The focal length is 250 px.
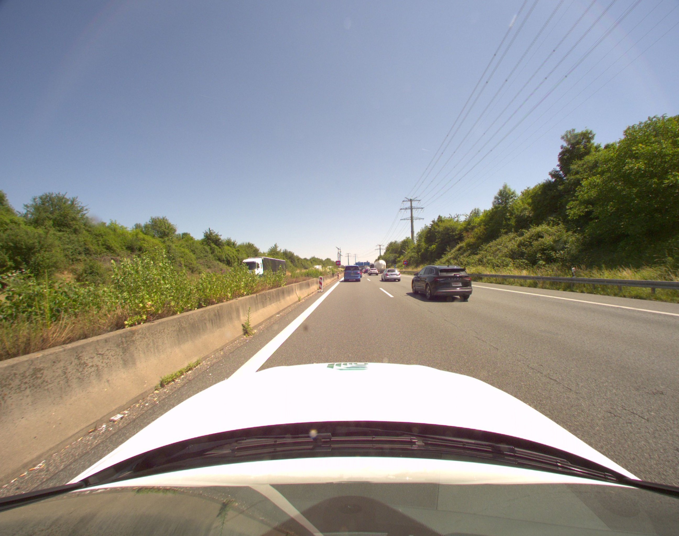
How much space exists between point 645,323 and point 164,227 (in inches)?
1991

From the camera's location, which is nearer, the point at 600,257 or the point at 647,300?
the point at 647,300

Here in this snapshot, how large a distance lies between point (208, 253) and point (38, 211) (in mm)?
23691

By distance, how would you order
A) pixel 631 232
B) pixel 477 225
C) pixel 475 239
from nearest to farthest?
pixel 631 232 → pixel 475 239 → pixel 477 225

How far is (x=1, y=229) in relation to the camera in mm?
20094

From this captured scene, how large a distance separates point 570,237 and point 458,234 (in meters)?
32.8

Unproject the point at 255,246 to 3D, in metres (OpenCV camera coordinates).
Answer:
(-25.84, -5.72, 74.32)

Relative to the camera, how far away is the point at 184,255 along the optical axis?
39.9 metres

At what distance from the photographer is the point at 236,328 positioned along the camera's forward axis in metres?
5.63

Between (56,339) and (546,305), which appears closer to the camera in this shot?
(56,339)

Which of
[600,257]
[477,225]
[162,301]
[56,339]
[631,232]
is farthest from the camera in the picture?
[477,225]

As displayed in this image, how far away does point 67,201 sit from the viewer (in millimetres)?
27234

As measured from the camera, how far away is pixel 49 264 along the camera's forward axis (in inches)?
794

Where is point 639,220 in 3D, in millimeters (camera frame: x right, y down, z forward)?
(17457, -2690, 15026)

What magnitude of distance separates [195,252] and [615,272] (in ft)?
167

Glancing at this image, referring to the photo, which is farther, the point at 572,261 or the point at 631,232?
the point at 572,261

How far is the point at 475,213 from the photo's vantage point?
180 feet

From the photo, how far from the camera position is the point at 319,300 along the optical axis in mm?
12308

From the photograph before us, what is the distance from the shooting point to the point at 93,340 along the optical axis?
269cm

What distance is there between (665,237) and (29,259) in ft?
143

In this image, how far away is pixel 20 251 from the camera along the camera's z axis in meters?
18.5

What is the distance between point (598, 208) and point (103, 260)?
46287mm

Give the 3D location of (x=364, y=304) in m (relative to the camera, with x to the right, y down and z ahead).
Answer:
(0.85, 1.58, 10.67)
